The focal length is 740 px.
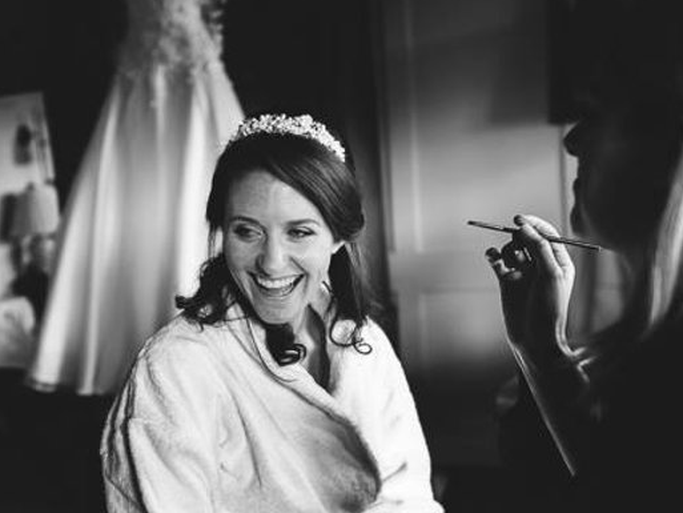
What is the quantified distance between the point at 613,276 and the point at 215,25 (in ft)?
5.08

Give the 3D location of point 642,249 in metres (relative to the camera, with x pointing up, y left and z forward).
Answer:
(0.00, -0.24, 0.65)

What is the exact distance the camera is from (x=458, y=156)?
9.24ft

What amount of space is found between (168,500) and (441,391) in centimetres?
209

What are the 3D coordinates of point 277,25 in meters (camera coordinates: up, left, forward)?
(0.77, 0.22, 2.50)

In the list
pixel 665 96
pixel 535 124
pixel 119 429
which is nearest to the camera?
pixel 665 96

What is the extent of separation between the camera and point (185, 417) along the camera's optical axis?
0.95m

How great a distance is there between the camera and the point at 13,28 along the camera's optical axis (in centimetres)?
304

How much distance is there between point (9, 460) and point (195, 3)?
7.41 feet

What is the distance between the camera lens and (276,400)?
103 cm

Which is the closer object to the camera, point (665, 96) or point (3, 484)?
point (665, 96)

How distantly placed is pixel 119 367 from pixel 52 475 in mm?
1235

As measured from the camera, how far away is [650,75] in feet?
2.04

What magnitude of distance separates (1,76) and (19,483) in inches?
68.8

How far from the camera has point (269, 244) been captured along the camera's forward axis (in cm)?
100

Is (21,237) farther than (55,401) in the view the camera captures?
Yes

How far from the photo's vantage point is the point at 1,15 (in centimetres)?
305

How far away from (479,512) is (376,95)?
1.53 metres

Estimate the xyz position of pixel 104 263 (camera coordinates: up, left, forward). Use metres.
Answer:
(-0.02, 0.70, 2.10)

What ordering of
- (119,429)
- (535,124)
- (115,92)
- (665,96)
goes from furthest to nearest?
1. (535,124)
2. (115,92)
3. (119,429)
4. (665,96)

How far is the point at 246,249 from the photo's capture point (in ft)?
3.31

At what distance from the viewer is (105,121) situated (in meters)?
2.09

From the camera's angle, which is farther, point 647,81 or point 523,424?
point 523,424
